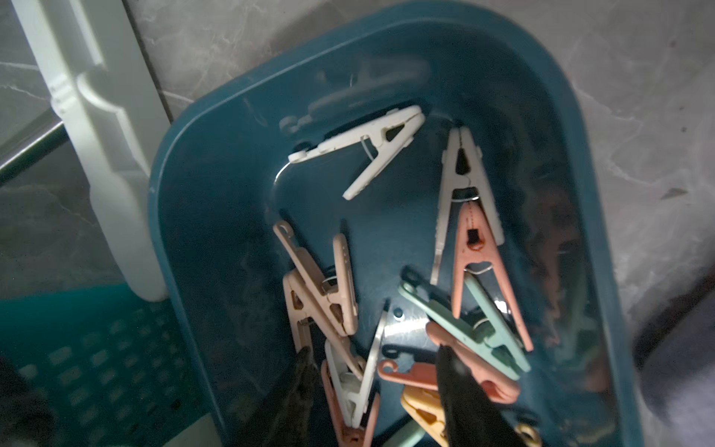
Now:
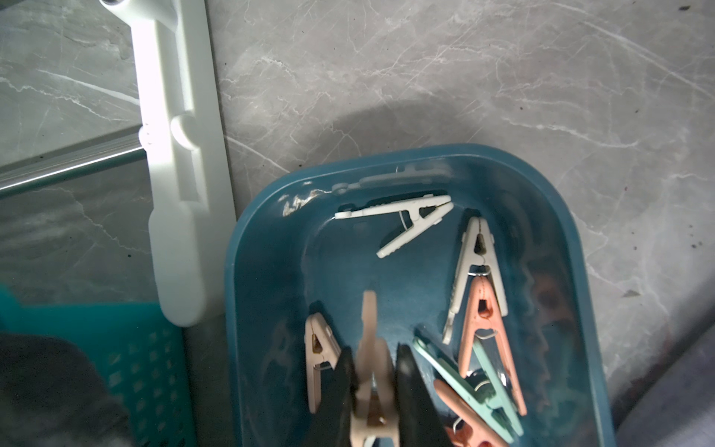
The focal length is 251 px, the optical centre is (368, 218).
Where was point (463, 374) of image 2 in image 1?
[456, 315]
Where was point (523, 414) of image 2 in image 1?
[529, 349]
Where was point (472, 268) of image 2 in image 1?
[456, 194]
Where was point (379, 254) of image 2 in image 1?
[345, 195]
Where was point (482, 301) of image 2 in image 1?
[471, 231]
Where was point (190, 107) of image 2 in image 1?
[99, 60]
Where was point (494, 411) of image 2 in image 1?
[494, 350]
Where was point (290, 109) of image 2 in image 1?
[219, 38]
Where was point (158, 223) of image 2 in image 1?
[99, 201]
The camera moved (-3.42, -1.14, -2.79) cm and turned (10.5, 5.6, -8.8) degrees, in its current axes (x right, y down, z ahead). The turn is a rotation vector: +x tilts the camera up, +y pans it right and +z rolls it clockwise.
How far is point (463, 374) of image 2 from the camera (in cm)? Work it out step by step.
In image 1: (456, 315)
Lens distortion: small, but non-square pixels can throw off triangulation
Depth ≈ 15.5 cm
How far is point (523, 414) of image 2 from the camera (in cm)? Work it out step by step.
In image 1: (529, 349)
Lens distortion: small, but non-square pixels can throw off triangulation
Depth ≈ 14.9 cm
